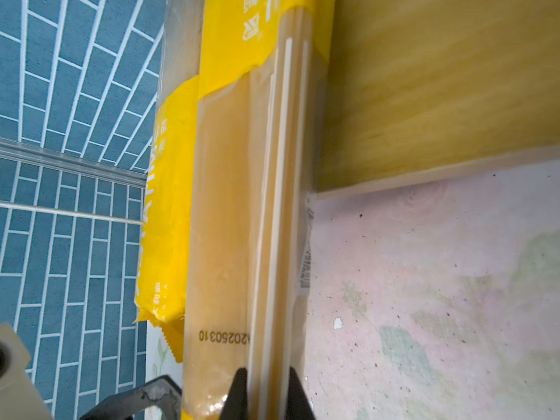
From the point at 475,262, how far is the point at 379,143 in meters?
0.17

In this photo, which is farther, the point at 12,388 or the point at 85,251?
the point at 85,251

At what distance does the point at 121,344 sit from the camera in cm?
63.9

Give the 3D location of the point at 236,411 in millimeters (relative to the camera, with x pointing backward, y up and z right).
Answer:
(-69, -51, -12)

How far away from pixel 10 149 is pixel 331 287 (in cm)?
77.8

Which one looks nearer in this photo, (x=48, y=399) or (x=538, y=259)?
(x=538, y=259)

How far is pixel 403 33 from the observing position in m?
0.10

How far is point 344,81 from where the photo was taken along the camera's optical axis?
0.389ft

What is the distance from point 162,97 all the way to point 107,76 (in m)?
0.40

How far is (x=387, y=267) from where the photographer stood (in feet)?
0.83

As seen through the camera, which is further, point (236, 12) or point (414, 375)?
point (414, 375)

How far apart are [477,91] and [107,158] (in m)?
0.82

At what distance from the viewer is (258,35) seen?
0.11 meters

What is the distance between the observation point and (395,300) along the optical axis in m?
0.24

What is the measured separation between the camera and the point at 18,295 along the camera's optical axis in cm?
53.2

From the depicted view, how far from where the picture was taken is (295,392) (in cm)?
7.7

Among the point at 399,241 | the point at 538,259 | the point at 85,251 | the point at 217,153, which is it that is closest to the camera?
the point at 217,153

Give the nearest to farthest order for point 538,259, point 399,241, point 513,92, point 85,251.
point 513,92 < point 538,259 < point 399,241 < point 85,251

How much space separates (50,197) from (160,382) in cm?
73.3

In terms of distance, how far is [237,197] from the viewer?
0.10m

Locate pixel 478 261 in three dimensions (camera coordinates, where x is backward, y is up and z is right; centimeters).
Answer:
(-20.9, -3.7, 14.7)

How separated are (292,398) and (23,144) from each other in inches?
33.01

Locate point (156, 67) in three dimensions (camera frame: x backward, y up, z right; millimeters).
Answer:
(-492, 243, -229)
